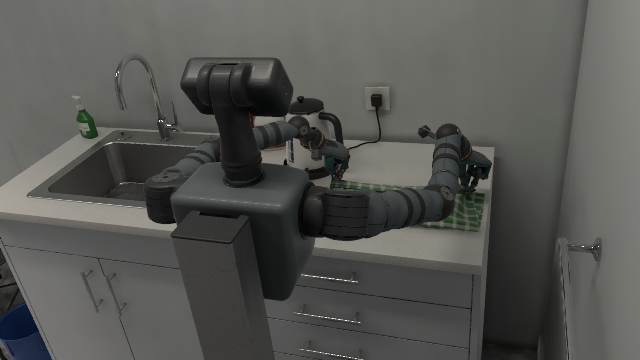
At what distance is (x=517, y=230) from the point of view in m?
2.033

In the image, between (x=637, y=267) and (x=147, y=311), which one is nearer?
(x=637, y=267)

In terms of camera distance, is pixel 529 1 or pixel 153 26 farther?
pixel 153 26

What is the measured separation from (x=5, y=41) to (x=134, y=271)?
3.867ft

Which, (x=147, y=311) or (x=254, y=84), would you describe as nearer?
(x=254, y=84)

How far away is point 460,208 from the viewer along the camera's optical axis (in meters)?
1.552

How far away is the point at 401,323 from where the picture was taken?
1594mm

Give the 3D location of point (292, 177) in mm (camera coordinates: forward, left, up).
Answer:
(1048, 50, 5)

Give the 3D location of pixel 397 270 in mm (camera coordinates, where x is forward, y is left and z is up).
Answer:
(1503, -203, -237)

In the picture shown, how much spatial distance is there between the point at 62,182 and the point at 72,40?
0.584 metres

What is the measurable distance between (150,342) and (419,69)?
1304mm

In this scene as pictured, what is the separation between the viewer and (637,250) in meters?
0.821

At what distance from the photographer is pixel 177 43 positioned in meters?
2.065

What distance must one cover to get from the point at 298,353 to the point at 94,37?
1.383 meters

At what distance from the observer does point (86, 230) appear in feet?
5.897

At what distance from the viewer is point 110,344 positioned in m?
2.077

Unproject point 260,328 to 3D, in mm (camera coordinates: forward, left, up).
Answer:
(1048, 109, -272)

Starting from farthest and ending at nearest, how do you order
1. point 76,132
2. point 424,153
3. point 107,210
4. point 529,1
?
point 76,132 > point 424,153 > point 107,210 > point 529,1

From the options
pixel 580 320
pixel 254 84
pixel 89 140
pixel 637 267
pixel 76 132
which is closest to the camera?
pixel 637 267

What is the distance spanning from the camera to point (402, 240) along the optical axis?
148.3cm

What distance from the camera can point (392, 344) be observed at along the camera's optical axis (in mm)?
1646

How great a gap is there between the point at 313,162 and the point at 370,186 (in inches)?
8.46

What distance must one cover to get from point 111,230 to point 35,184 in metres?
0.453
